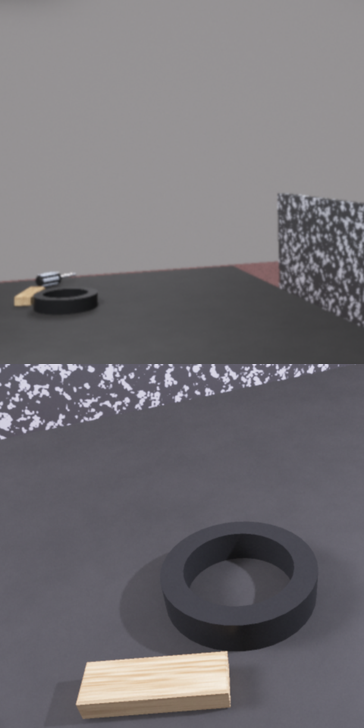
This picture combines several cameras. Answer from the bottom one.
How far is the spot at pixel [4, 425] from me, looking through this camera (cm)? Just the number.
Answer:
71.2
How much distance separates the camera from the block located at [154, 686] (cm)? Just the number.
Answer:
25.3
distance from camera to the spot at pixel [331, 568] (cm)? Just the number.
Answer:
33.0
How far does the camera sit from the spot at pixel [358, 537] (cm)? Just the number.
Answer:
35.4
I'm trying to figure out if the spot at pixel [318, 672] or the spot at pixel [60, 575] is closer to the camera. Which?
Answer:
spot at pixel [318, 672]
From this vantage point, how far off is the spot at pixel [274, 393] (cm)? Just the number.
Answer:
62.8
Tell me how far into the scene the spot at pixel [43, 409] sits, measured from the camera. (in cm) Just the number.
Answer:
71.5
